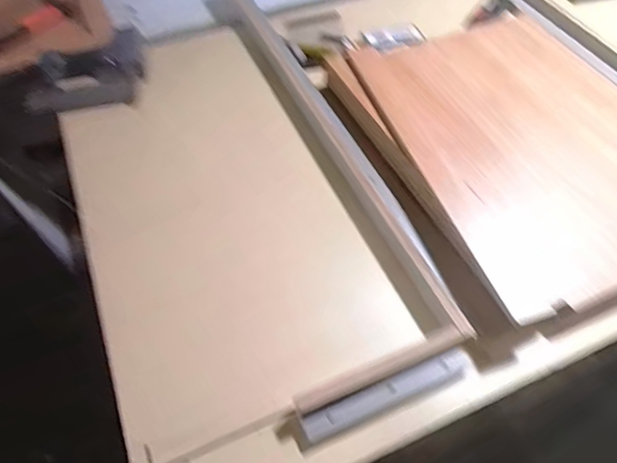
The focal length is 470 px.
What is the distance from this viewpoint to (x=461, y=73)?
88.2cm

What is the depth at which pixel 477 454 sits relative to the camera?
1199 mm

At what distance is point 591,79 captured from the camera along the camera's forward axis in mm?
891

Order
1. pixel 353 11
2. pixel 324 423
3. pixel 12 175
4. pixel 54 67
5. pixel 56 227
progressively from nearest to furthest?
1. pixel 324 423
2. pixel 54 67
3. pixel 353 11
4. pixel 12 175
5. pixel 56 227

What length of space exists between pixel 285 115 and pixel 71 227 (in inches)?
30.00

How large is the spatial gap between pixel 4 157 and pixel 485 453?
142.9cm

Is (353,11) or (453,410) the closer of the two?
(453,410)

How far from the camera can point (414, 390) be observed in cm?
57.3

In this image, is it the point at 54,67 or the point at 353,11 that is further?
the point at 353,11

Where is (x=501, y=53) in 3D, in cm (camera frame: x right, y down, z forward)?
(37.7, -34.9, 91.5)

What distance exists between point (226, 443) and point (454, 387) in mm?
280

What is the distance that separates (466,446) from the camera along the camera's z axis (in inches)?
47.72

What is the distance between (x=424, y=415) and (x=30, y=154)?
44.86 inches

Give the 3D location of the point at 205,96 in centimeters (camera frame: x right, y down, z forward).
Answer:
(-19.9, -26.2, 90.6)

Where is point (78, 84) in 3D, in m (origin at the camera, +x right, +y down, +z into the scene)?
(-0.415, -0.265, 0.842)

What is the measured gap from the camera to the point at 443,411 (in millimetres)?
564

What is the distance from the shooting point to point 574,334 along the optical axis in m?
0.617

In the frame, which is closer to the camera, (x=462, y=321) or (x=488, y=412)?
(x=462, y=321)

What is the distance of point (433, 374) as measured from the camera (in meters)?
0.580

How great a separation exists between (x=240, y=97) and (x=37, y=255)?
1.079 metres

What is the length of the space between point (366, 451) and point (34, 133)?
1.067 meters

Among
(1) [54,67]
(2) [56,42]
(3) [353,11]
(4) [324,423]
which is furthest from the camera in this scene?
(3) [353,11]

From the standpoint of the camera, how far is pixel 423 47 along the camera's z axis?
2.963 ft
